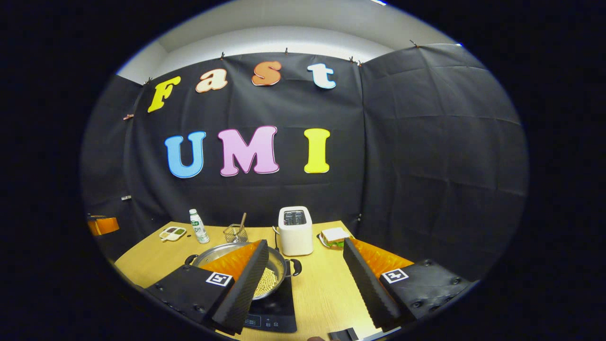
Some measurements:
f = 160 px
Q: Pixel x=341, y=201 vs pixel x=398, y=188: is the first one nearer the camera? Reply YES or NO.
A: NO
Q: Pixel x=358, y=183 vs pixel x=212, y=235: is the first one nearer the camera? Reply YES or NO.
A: NO
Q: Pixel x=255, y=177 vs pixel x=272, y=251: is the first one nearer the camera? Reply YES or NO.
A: NO
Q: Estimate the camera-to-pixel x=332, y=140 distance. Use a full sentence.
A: The camera is separated from pixel x=332, y=140 by 99.8 cm.
